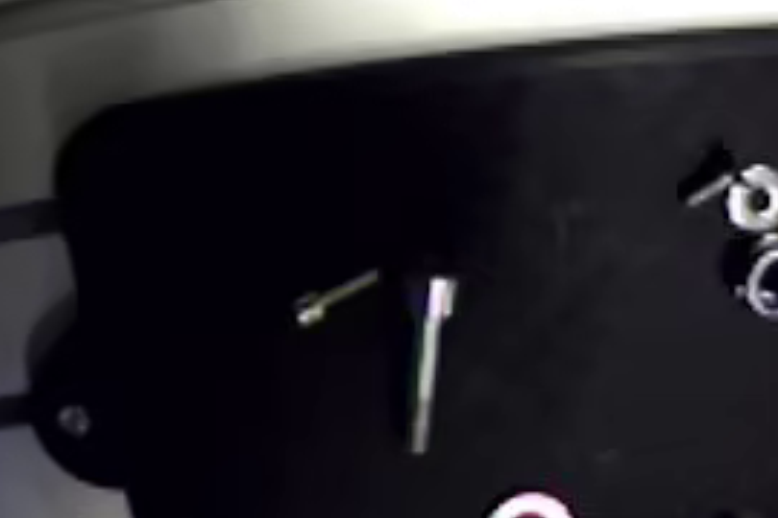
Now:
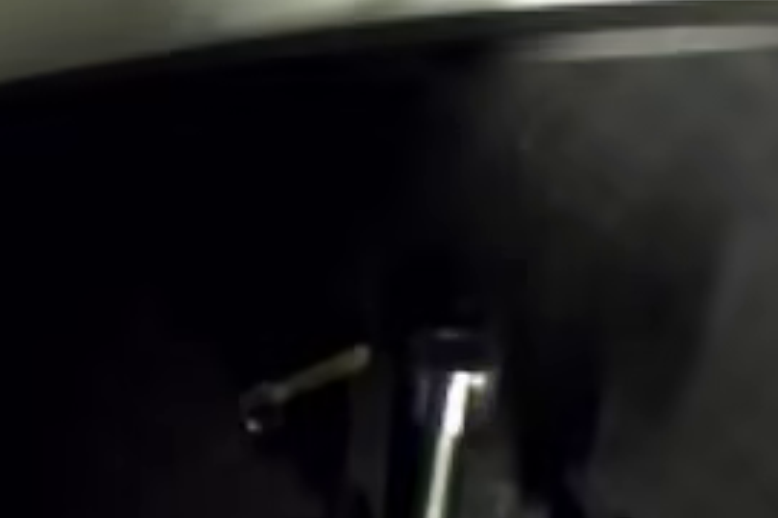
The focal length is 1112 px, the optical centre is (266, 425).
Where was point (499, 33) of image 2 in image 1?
[460, 61]
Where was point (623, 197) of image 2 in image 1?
[542, 168]
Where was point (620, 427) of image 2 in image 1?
[551, 327]
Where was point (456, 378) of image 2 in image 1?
[435, 282]
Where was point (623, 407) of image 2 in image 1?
[552, 312]
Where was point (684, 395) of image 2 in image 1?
[593, 303]
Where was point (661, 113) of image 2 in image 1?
[563, 113]
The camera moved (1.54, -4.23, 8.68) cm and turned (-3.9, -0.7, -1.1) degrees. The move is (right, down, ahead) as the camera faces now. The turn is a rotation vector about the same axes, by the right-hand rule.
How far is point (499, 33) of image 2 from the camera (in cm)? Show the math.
Same point in image 1: (460, 61)
Lens distortion: too large to triangulate
Estimated depth ≈ 14.4 cm
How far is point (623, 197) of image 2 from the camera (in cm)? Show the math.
Same point in image 1: (542, 168)
Lens distortion: too large to triangulate
Estimated depth ≈ 16.1 cm
